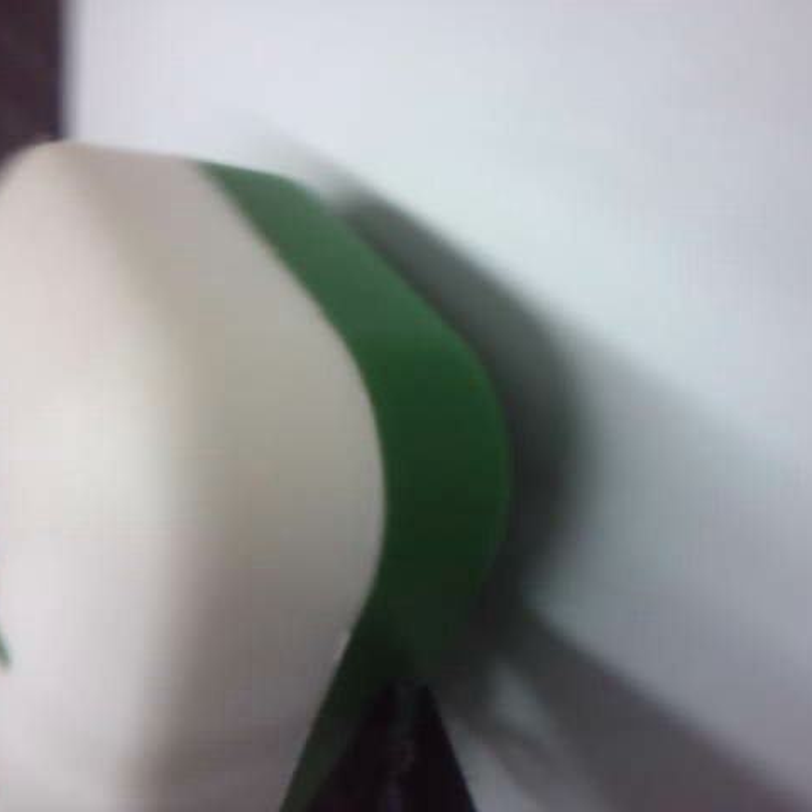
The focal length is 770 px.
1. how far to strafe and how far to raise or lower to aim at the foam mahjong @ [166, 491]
left by 0.8 inches; up by 1.4 inches
